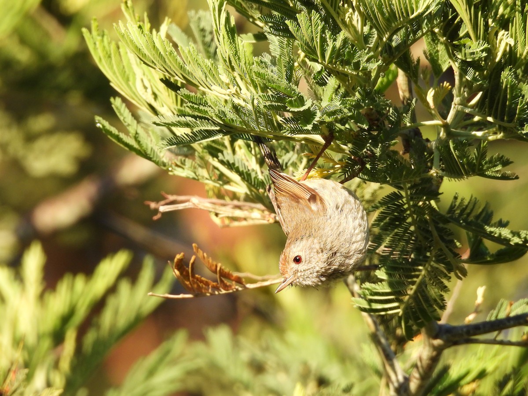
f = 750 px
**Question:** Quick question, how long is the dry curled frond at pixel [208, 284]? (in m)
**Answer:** 0.057 m

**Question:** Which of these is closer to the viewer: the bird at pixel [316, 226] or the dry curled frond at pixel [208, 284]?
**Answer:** the dry curled frond

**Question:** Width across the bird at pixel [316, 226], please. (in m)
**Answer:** 0.044 m

